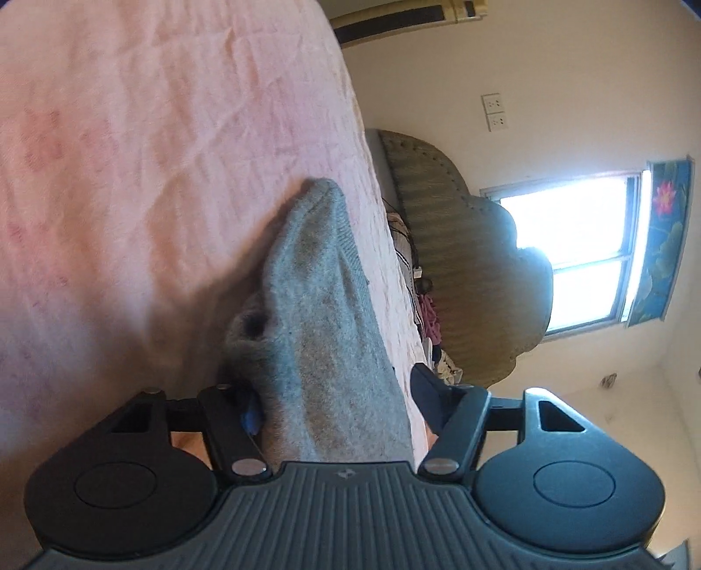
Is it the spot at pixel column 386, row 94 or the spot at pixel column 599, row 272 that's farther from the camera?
Of the spot at pixel column 386, row 94 and the spot at pixel column 599, row 272, the more distant from the viewpoint is the spot at pixel column 599, row 272.
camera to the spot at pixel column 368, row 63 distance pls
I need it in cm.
The z-distance from the camera to the spot at pixel column 368, row 63 is 109.2 cm.
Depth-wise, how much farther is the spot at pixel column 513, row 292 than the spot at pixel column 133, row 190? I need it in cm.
Compared with the spot at pixel column 133, row 190, the spot at pixel column 513, row 292 is farther from the lens by 155.4 cm.
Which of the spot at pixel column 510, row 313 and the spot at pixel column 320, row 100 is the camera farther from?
For the spot at pixel column 510, row 313 versus the spot at pixel column 320, row 100, the deeper object is the spot at pixel column 510, row 313.
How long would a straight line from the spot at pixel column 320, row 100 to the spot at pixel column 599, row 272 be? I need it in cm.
The estimated distance from the spot at pixel column 599, row 272 to the spot at pixel column 320, row 100 is 201.5 cm.
